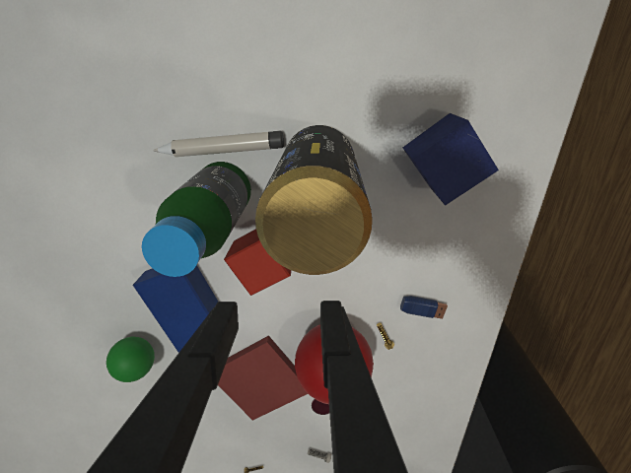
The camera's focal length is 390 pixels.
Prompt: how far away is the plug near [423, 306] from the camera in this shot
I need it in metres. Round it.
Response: approx. 0.33 m

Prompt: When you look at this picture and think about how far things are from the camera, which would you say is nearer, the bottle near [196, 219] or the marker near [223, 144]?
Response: the bottle

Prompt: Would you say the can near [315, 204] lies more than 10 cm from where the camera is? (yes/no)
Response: yes

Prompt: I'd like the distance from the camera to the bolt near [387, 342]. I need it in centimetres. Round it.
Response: approx. 35 cm

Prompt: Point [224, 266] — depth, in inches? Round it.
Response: approx. 13 in

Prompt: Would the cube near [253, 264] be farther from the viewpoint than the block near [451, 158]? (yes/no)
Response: yes

